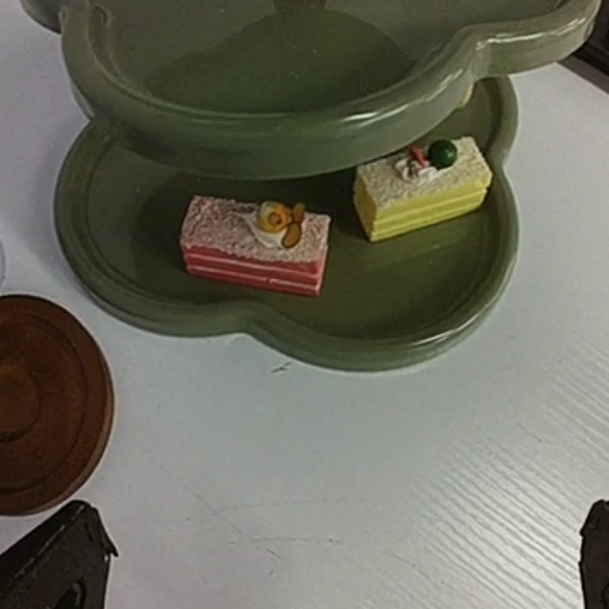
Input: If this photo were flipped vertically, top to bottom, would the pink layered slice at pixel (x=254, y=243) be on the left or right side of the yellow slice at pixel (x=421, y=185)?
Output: left
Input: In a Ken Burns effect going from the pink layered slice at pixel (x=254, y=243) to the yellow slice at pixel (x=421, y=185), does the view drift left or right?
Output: right
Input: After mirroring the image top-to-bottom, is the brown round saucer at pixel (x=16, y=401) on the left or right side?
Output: left
